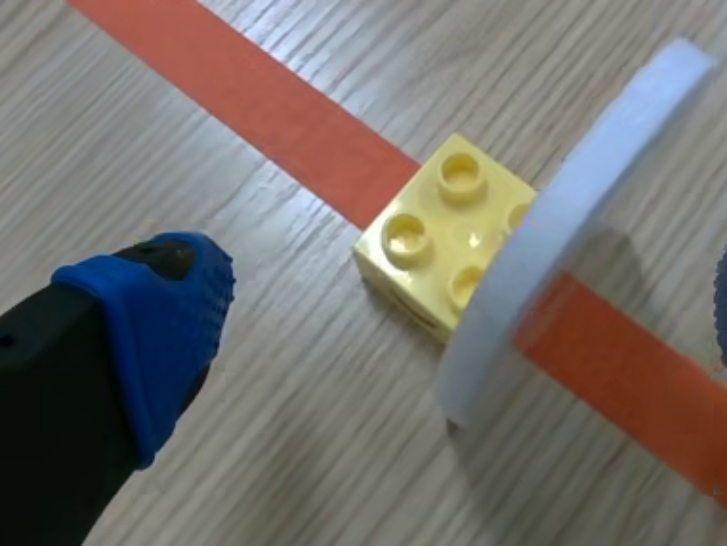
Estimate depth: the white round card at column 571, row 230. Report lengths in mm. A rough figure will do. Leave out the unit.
80
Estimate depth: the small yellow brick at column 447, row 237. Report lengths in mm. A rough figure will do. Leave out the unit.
143
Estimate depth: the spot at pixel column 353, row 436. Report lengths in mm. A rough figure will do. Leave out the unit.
156
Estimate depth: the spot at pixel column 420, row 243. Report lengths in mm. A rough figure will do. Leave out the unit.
143
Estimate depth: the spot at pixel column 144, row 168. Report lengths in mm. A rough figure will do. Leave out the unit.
175
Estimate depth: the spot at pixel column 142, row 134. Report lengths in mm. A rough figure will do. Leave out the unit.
177
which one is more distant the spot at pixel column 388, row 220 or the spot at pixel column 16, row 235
spot at pixel column 16, row 235
